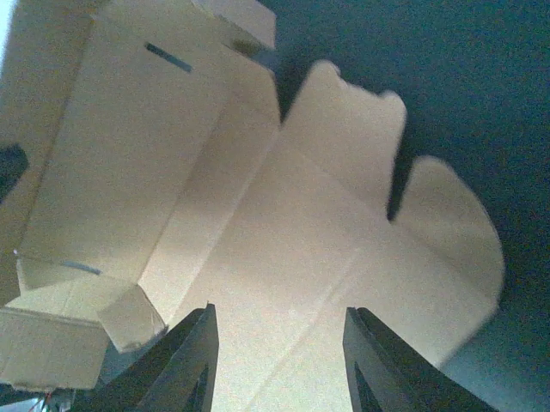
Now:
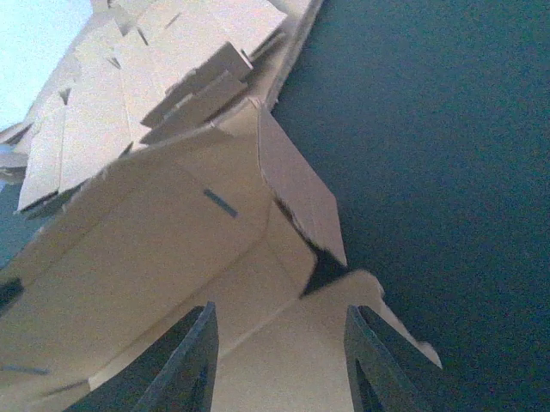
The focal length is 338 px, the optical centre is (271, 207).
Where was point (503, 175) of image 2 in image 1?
out of view
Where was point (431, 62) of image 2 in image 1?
out of view
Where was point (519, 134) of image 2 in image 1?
out of view
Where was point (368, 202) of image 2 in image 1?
out of view
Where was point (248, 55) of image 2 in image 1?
out of view
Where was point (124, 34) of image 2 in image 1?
out of view
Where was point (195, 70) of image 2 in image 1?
out of view
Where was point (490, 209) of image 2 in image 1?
out of view
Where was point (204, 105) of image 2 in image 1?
out of view
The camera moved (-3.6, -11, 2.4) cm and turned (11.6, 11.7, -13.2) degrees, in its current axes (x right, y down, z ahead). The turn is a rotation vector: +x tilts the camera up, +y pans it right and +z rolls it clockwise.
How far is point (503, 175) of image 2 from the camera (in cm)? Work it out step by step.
In image 1: out of view, so can't triangulate
Depth by eye ≈ 17.7 cm
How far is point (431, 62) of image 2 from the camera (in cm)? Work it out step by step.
In image 1: out of view, so can't triangulate
Depth by eye ≈ 23.0 cm
